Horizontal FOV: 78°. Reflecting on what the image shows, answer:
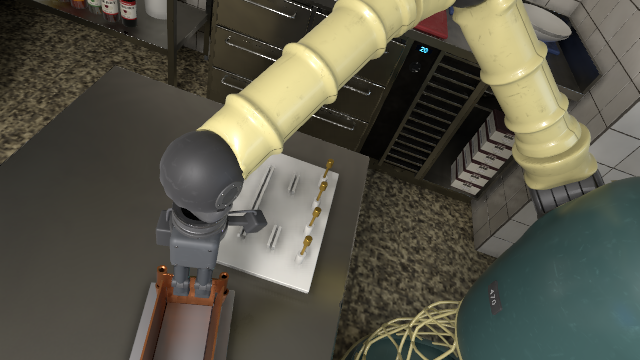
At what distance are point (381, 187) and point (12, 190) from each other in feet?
5.830

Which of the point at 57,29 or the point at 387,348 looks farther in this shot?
the point at 57,29

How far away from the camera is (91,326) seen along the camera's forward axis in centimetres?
60.4

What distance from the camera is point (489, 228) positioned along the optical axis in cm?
204.7

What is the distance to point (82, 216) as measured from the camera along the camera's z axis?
714mm

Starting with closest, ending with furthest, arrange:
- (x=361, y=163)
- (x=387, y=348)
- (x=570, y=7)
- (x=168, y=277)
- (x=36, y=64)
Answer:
(x=168, y=277), (x=361, y=163), (x=387, y=348), (x=570, y=7), (x=36, y=64)

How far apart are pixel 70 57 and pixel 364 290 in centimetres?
206.8

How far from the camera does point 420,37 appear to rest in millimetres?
1634

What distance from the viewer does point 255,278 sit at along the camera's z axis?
0.727 metres

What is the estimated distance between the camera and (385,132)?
2085 mm

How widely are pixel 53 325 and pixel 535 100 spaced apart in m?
0.839

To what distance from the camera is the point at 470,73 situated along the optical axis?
1732mm

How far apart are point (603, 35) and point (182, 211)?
1940mm

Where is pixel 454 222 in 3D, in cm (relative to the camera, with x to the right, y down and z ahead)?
(75.7, 23.9, 221.6)

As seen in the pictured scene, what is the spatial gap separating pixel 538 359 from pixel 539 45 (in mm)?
509

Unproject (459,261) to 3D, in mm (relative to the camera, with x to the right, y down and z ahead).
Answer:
(723, 422, 2042)

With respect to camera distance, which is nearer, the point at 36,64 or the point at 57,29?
the point at 36,64

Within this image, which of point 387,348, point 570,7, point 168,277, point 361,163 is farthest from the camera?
point 570,7

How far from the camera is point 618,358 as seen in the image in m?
0.552

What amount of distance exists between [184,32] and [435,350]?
1.969 m

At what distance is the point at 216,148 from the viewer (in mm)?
390

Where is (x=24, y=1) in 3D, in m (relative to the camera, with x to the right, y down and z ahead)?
(-1.491, -0.901, 1.988)

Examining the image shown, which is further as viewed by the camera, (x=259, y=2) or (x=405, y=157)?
(x=405, y=157)
